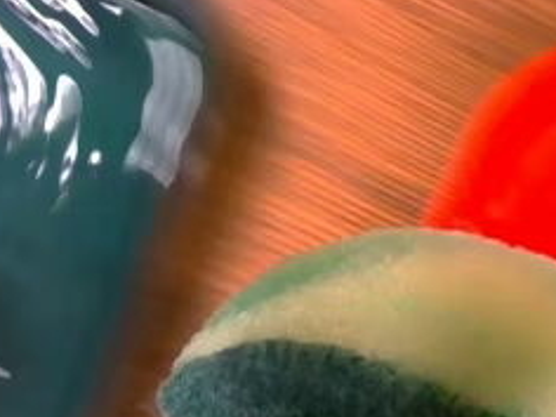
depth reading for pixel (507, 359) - 0.068 m.
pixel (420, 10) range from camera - 0.226 m.
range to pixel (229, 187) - 0.226 m.
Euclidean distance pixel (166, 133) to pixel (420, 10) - 0.081 m.
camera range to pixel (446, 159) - 0.229 m.
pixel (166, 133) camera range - 0.223 m.
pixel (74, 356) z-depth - 0.224 m.
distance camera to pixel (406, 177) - 0.228 m.
